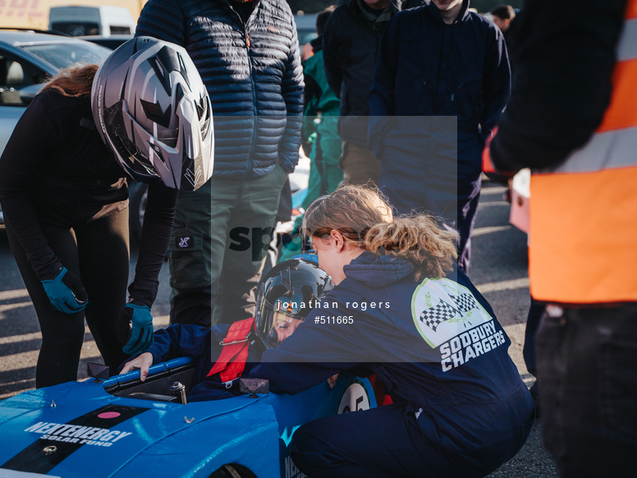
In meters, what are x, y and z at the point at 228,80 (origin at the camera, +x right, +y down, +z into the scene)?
(-0.42, -0.75, 2.77)

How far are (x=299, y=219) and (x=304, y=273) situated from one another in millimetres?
1956

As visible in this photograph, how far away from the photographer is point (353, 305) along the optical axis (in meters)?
1.83

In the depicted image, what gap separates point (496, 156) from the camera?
115cm

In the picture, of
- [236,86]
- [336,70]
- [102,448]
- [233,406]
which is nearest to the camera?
[102,448]

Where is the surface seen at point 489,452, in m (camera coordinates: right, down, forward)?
(0.52, 0.65, 1.75)

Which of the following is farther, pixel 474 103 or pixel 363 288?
pixel 474 103

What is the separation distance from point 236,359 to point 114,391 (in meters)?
0.51

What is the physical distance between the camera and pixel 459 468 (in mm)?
1771

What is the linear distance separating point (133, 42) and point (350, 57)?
1.98 meters

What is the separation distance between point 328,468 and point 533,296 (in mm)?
982

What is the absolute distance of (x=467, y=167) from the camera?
10.3ft

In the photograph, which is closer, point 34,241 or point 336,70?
point 34,241

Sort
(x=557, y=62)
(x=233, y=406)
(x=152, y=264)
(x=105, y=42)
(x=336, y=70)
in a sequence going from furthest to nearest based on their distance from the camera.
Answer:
(x=105, y=42) → (x=336, y=70) → (x=152, y=264) → (x=233, y=406) → (x=557, y=62)

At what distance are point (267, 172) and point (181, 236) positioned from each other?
559 millimetres

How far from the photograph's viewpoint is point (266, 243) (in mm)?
3216

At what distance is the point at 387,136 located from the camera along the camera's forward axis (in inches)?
129

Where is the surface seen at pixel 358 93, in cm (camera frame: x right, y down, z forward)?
(25, -93, 371)

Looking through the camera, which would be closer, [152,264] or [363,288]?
[363,288]

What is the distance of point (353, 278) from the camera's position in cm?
188

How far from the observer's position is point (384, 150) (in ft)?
10.9

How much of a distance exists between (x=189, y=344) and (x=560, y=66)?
1868mm

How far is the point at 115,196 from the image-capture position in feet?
7.58
